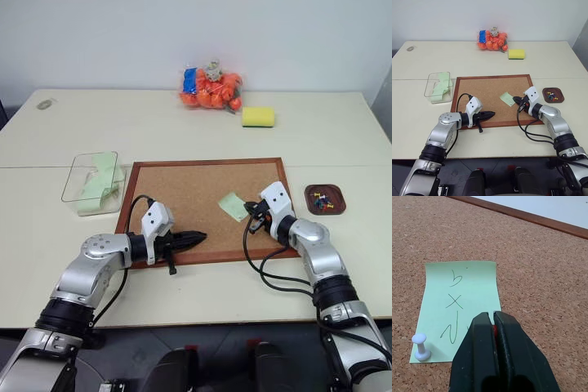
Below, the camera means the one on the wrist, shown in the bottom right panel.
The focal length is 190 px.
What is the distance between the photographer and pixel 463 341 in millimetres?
77

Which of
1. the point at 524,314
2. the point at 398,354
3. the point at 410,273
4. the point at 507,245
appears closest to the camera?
the point at 398,354

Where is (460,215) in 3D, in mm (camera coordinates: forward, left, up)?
(223, 35, 92)

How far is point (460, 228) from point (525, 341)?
0.16 meters

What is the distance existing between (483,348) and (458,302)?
6.0 centimetres

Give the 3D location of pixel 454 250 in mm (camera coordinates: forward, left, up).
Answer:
(166, 31, 38)

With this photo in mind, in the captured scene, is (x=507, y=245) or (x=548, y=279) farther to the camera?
(x=507, y=245)

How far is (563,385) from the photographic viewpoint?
88 millimetres

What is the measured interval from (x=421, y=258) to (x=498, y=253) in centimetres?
6.6

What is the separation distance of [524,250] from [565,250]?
36 millimetres

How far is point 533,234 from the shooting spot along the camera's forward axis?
19.4 centimetres

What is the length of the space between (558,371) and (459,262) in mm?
96

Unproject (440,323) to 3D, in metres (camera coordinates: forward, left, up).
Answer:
(0.109, 0.029, -0.017)

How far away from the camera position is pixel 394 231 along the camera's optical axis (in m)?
0.19

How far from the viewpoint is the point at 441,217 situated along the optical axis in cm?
21.7

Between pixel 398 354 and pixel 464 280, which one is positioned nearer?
pixel 398 354

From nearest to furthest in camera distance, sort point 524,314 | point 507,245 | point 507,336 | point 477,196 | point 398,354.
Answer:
1. point 507,336
2. point 398,354
3. point 524,314
4. point 507,245
5. point 477,196

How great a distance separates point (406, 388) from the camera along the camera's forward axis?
0.265ft

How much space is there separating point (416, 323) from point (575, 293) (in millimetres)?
106

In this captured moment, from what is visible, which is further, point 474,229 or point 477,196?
point 477,196

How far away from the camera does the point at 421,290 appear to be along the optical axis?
0.419ft

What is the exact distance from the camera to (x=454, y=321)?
110 millimetres

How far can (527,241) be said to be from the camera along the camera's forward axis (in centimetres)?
18.4
